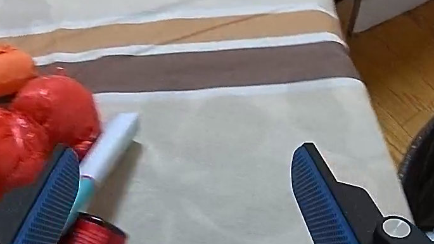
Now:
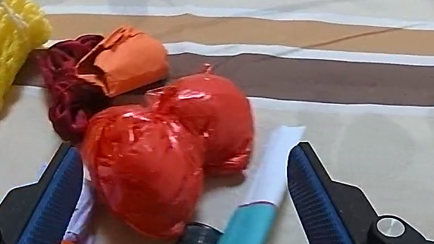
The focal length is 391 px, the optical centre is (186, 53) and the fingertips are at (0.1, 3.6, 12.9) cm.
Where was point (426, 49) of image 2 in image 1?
[294, 29]
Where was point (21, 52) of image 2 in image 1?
out of view
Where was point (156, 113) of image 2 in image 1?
[6, 110]
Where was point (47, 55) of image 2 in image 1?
out of view
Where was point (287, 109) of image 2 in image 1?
[136, 100]
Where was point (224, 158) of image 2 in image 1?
[72, 144]
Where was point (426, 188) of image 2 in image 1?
[280, 163]
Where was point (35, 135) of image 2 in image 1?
out of view
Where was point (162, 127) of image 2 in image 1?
[4, 119]
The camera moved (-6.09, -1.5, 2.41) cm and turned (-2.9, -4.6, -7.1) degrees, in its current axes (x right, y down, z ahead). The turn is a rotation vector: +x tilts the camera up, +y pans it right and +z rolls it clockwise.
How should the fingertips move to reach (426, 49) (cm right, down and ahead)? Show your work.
Match in image 1: (294, 29)
Lens distortion: too large to triangulate
Depth: about 21.2 cm
Right of the camera: about 15.0 cm
Down from the camera: about -0.2 cm
Offset = (right, down, depth) - fingertips = (15.0, -0.2, 21.2) - (0.1, 3.6, 12.9) = (14.9, -3.8, 8.3) cm
Would closing now pinch that exact spot? no
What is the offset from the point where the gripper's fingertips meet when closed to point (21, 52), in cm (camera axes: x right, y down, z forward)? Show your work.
Match in image 1: out of view, so can't triangulate
Depth: about 19.6 cm
Right of the camera: about -8.8 cm
Down from the camera: about 0.0 cm
Offset = (right, down, depth) - fingertips = (-8.8, 0.0, 19.6) - (0.1, 3.6, 12.9) = (-8.9, -3.6, 6.7) cm
Would closing now pinch that exact spot? no
